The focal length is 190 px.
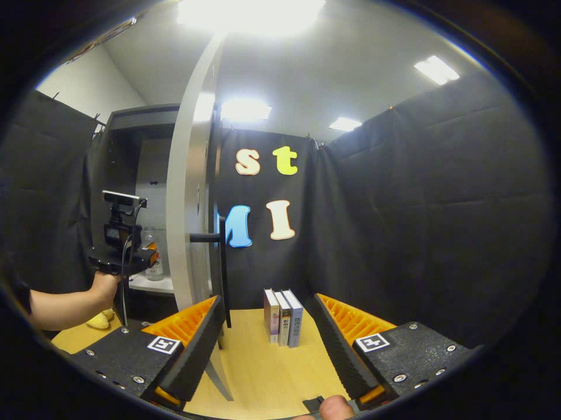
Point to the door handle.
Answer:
(222, 262)

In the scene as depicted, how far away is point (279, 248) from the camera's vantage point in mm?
1140

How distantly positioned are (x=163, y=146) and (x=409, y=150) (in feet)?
3.628

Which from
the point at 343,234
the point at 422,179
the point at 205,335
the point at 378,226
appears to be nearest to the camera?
the point at 205,335

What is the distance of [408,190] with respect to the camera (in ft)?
2.308

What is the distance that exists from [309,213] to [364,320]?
117.7cm

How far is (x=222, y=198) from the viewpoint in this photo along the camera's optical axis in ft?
3.731

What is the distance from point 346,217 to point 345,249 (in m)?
0.213

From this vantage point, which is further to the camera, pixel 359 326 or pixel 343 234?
pixel 343 234

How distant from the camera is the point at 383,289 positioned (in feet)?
2.474

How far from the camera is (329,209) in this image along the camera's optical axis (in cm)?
117.6

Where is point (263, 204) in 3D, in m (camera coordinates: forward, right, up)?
(1.212, -0.108, 0.041)

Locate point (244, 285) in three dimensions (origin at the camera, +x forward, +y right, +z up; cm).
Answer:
(101.0, -20.8, -51.0)

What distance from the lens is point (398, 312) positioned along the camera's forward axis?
64.4 cm

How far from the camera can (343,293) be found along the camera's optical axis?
928 mm

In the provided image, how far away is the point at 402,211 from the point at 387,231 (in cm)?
13.9

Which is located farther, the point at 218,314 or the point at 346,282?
the point at 346,282

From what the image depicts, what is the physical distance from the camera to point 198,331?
0.280 ft
